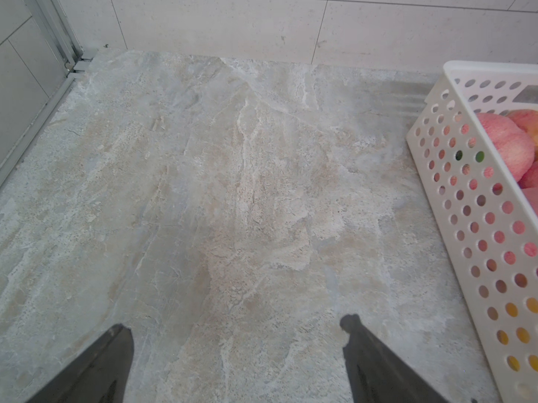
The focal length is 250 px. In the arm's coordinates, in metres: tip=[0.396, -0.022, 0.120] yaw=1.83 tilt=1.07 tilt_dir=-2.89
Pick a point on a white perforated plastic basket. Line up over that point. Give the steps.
White perforated plastic basket: at (489, 224)
Going straight down, the gripper lands at: (239, 349)
Error right in the picture ≈ 0.194 m
Error up in the picture ≈ 0.076 m
Picture right, in the arm's axes = (cos(yaw), sin(yaw)) = (cos(1.83), sin(1.83)) = (-0.256, 0.967)
Picture up, in the arm's axes = (-sin(yaw), cos(yaw)) = (-0.967, -0.256)
Move = error right × picture right + error up × picture up = 0.194 × (-0.256, 0.967) + 0.076 × (-0.967, -0.256) = (-0.123, 0.168) m
Goal = tip + move = (0.396, -0.022) + (-0.123, 0.168) = (0.273, 0.146) m
Distance to move = √((-0.123)² + 0.168²) = 0.208 m
Lined up before moving (within 0.02 m)? 0.208 ≥ 0.02, so no
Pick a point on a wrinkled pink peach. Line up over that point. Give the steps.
Wrinkled pink peach: at (514, 143)
Going straight down, the gripper lands at: (239, 349)
Error right in the picture ≈ 0.229 m
Error up in the picture ≈ 0.135 m
Picture right, in the arm's axes = (cos(yaw), sin(yaw)) = (cos(1.83), sin(1.83)) = (-0.256, 0.967)
Picture up, in the arm's axes = (-sin(yaw), cos(yaw)) = (-0.967, -0.256)
Move = error right × picture right + error up × picture up = 0.229 × (-0.256, 0.967) + 0.135 × (-0.967, -0.256) = (-0.189, 0.187) m
Goal = tip + move = (0.396, -0.022) + (-0.189, 0.187) = (0.207, 0.165) m
Distance to move = √((-0.189)² + 0.187²) = 0.266 m
Lined up before moving (within 0.02 m)? 0.266 ≥ 0.02, so no
